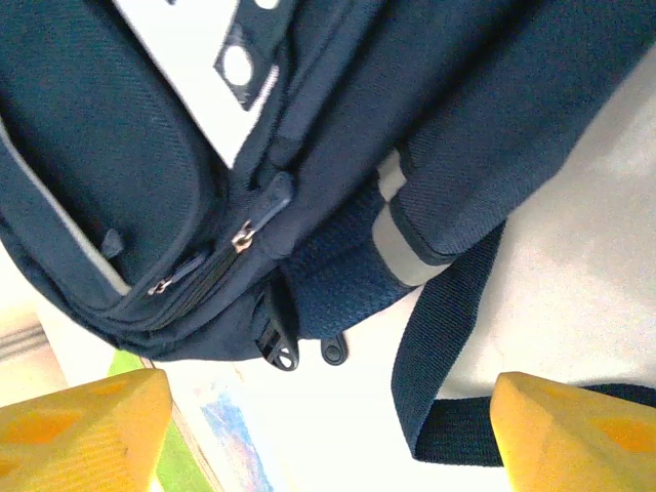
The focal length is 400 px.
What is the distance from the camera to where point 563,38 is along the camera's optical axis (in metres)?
0.081

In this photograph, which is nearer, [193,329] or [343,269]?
[343,269]

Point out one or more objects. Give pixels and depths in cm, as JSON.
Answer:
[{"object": "dark strap", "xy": [441, 339], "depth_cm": 14.5}]

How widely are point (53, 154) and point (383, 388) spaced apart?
0.759 ft

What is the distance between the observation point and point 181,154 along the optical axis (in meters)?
0.181

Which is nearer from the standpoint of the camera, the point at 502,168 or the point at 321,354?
the point at 502,168

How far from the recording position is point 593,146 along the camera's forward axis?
4.59 inches

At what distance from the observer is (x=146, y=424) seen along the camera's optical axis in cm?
8.4

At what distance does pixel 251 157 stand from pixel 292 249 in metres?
0.041

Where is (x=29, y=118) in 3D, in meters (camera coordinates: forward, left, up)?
(0.242, 0.181, 0.078)

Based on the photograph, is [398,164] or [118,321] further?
[118,321]

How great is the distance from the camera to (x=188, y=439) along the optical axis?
379 millimetres

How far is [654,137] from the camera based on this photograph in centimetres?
10.7

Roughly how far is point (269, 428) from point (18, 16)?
292mm

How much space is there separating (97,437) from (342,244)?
101 millimetres

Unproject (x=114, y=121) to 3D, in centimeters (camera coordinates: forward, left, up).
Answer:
(20.1, 10.7, 6.3)

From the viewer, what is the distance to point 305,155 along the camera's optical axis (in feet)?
0.509

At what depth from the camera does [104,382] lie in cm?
8.3
